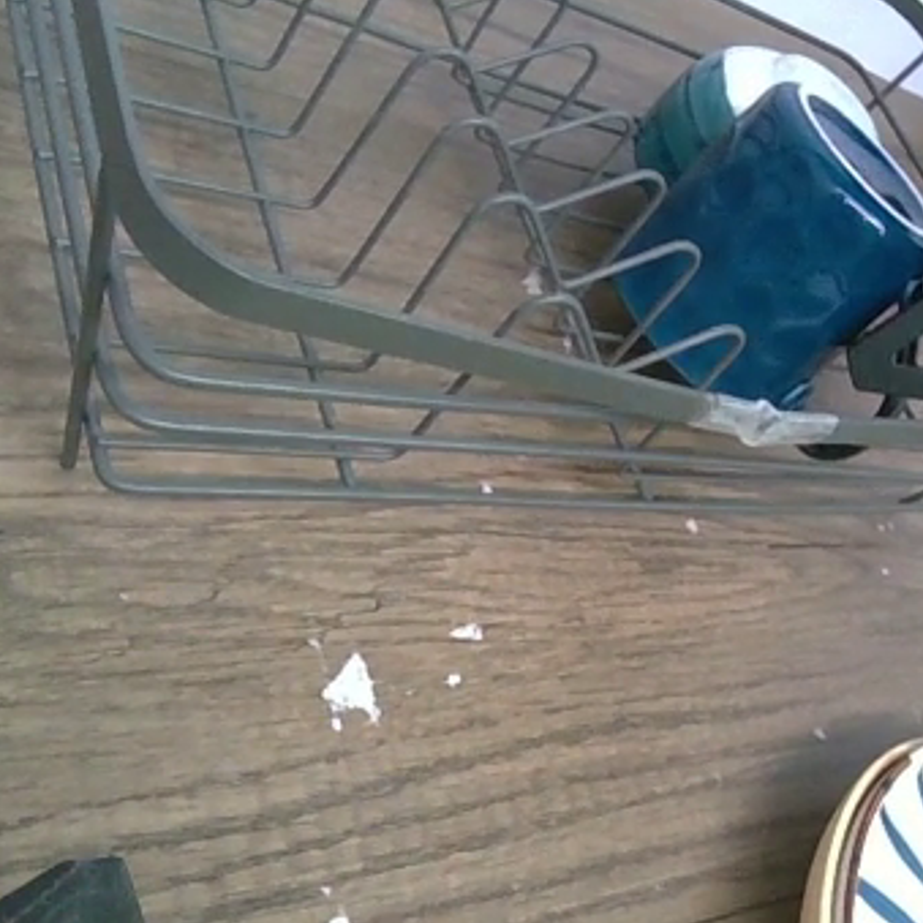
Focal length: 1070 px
**Question:** Starting from the centre of the picture, which direction leads toward the dark blue mug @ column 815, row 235, right or left?
[1] left
[2] right
**Answer:** 2

**Question:** After a vertical flip of this frame, where would the dark blue mug appear: left or right?
[1] right
[2] left
**Answer:** 1

